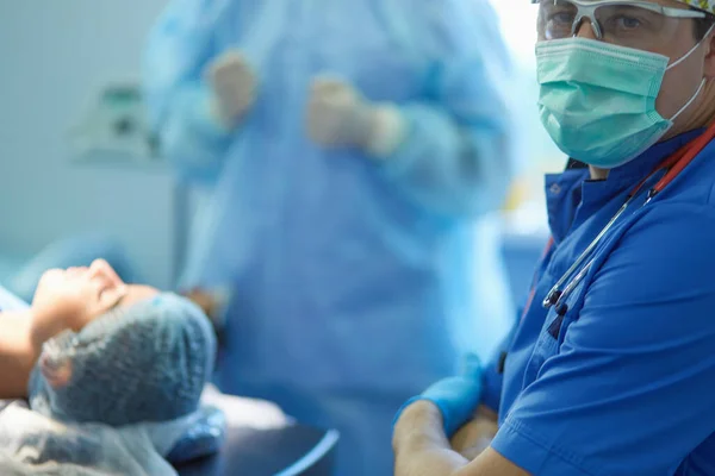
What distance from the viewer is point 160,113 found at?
1858 millimetres

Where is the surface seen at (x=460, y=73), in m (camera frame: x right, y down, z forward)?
(0.21, -0.33, 1.67)

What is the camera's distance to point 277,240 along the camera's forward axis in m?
1.70

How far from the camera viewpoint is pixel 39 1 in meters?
2.20

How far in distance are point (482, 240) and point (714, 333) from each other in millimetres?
1163

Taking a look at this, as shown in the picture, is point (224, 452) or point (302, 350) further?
point (302, 350)

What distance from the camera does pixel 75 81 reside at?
93.5 inches

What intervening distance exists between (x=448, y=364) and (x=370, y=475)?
0.28 metres

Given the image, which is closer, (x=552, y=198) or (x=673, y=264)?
(x=673, y=264)

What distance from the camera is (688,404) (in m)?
0.74

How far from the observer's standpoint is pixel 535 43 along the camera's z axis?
95cm

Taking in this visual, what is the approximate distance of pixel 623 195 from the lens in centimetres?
91

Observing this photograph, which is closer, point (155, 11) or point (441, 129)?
point (441, 129)

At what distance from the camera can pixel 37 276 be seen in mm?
1398

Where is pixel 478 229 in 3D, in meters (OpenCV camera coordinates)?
(0.27, -0.02, 1.87)

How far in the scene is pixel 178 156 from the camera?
1.81m

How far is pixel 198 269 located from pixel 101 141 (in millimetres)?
848

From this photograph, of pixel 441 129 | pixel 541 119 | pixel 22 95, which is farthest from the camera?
pixel 22 95

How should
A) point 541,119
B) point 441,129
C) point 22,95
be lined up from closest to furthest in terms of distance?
point 541,119 < point 441,129 < point 22,95

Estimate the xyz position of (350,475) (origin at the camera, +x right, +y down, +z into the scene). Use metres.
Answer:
(-0.01, 0.49, 1.71)

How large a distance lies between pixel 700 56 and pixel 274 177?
3.27 ft

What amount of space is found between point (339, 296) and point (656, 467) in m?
0.98

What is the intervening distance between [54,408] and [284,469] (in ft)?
1.13
